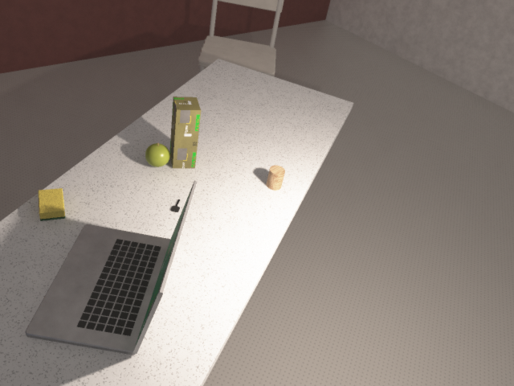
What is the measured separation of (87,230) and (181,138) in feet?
1.27

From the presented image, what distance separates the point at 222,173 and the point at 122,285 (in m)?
0.53

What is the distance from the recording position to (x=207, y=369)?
3.190 ft

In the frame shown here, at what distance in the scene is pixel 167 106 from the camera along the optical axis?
1759mm

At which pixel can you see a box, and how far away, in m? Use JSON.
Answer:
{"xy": [185, 132], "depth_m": 1.400}

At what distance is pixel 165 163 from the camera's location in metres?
1.45

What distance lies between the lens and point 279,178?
1.44 meters

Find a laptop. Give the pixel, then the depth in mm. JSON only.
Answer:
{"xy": [108, 288], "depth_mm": 1071}

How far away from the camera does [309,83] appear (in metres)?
3.77

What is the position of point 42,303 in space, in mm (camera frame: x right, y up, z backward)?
(-454, -234, -1014)

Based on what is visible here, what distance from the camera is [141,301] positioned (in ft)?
3.47

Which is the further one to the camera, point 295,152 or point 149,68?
point 149,68

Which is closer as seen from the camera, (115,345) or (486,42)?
(115,345)

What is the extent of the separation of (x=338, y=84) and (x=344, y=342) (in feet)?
8.01

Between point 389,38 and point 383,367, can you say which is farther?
point 389,38

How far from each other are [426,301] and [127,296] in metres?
1.55

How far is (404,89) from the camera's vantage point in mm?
3974

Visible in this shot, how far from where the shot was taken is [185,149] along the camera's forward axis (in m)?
1.44

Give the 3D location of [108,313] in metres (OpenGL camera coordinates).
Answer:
(-0.316, -0.256, -1.022)
